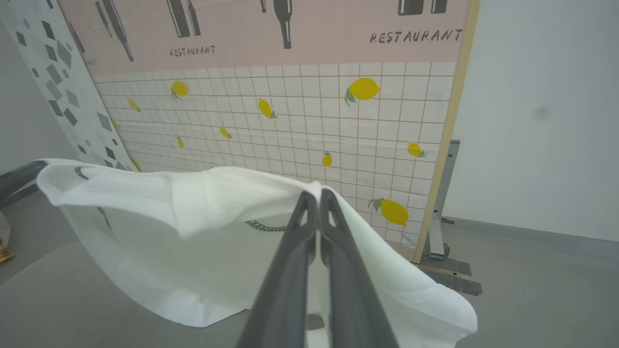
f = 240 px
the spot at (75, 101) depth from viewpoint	1006 mm
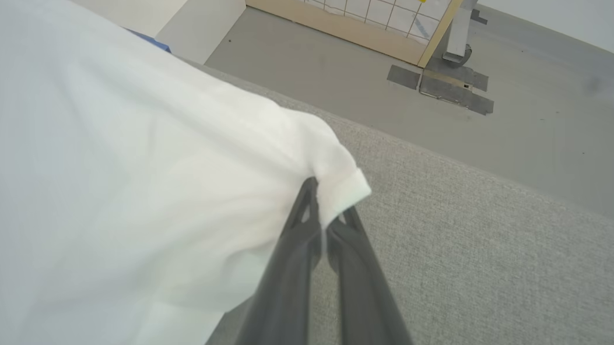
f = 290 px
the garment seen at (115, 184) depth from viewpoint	165 mm
